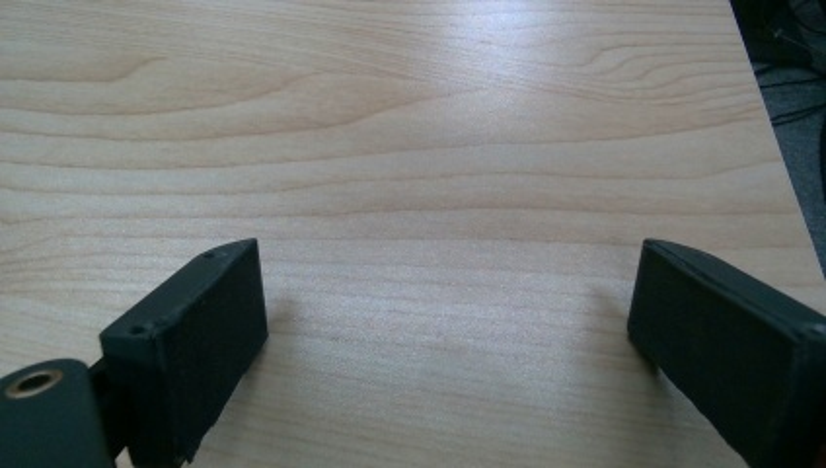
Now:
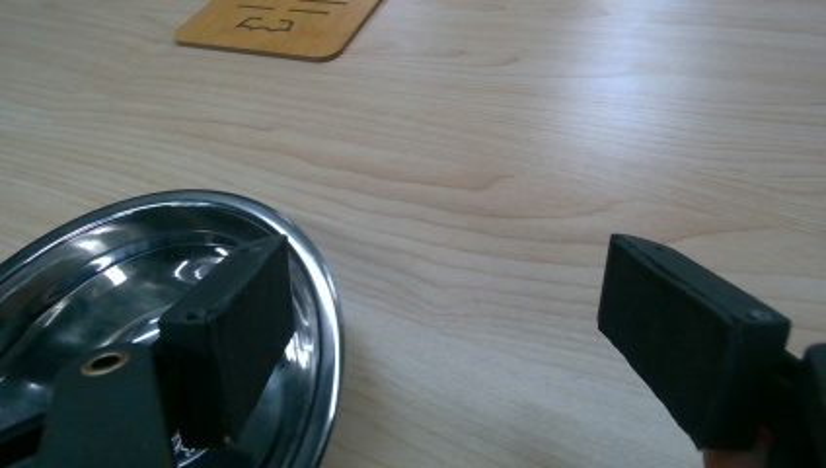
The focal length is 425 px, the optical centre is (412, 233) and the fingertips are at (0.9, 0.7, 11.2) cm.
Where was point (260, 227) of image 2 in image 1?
out of view
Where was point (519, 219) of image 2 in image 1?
[159, 113]
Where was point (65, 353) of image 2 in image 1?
out of view
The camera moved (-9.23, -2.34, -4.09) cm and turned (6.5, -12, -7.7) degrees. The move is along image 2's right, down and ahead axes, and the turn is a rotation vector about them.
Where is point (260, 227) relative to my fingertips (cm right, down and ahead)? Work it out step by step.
Match in image 1: out of view, so can't triangulate
Depth by eye ≈ 14.6 cm
Right of the camera = (x − centre x) × depth / focal length = (260 − 412) × 14.6 / 425 = -5.2 cm
Down from the camera = (y − centre y) × depth / focal length = (227 − 233) × 14.6 / 425 = -0.2 cm
Offset = (right, down, depth) − fingertips = (-5.2, -0.2, 14.6) − (0.9, 0.7, 11.2) = (-6.1, -0.9, 3.4) cm
Would the fingertips close on that exact spot? no
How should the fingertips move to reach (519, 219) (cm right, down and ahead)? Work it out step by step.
Match in image 1: (159, 113)
Lens distortion: small
Corrected for the turn = (159, 113) rotated by (-6.5, 12, 7.7) degrees = (285, 149)
Disparity in x = 285 − 519 = -234 px
Pixels from centre = 285 − 412 = -127 px
Depth = (focal length × move right − pixels from centre × move ahead) / disparity = (425 × (-9.23) − (-127) × (-4.09)) / (-234) = (-3922.75 − 519.43) / (-234) = -4442.18 / (-234) = 19.0 cm
Right of the camera = (x − centre x) × depth / focal length = (519 − 412) × 19.0 / 425 = 4.8 cm
Down from the camera = (y − centre y) × depth / focal length = (219 − 233) × 19.0 / 425 = -0.6 cm
Offset = (right, down, depth) − fingertips = (4.8, -0.6, 19.0) − (0.9, 0.7, 11.2) = (3.9, -1.3, 7.8) cm
Would the fingertips close on that exact spot? no
